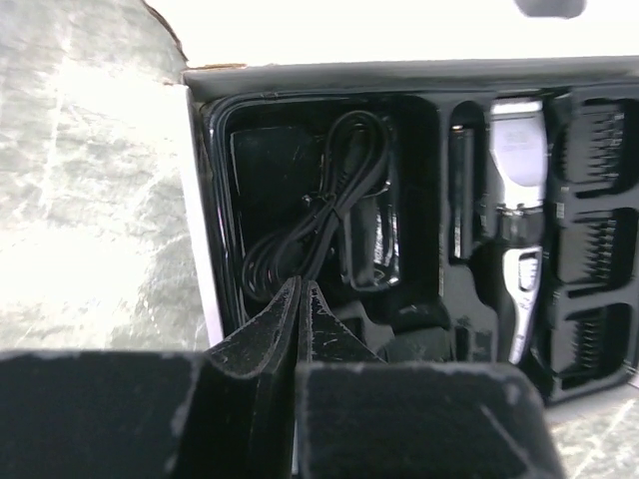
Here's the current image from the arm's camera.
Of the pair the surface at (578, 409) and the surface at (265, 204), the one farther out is the surface at (578, 409).
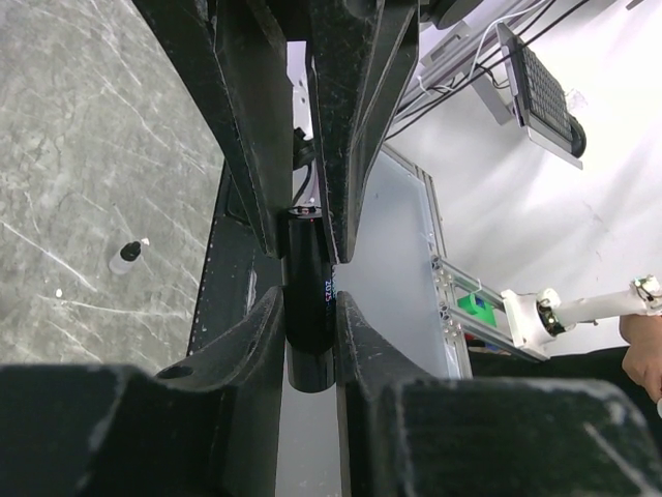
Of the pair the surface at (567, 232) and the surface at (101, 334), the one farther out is the surface at (567, 232).
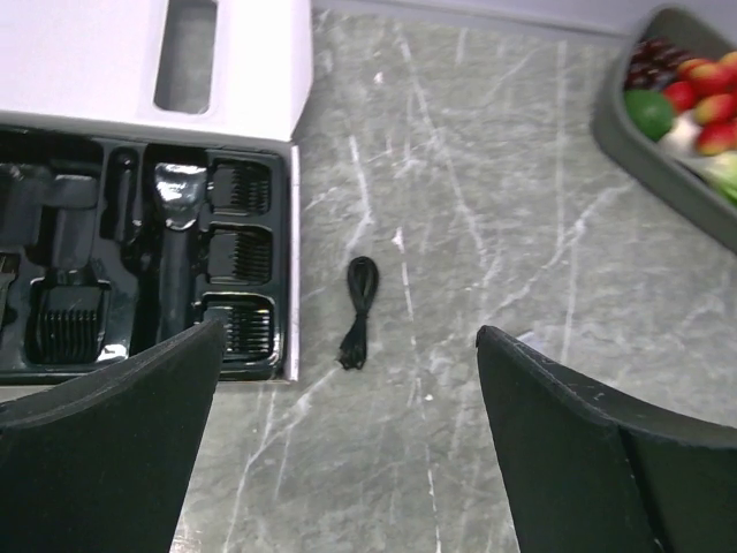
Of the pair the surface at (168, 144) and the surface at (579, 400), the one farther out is the surface at (168, 144).
